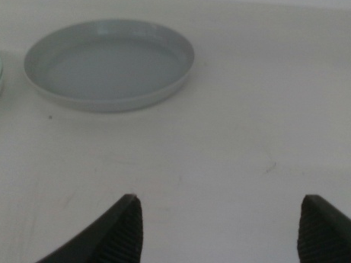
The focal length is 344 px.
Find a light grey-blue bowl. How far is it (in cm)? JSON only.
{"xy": [109, 62], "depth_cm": 41.3}
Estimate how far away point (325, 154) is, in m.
0.321
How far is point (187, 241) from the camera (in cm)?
24.7
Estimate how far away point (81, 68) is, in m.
0.400
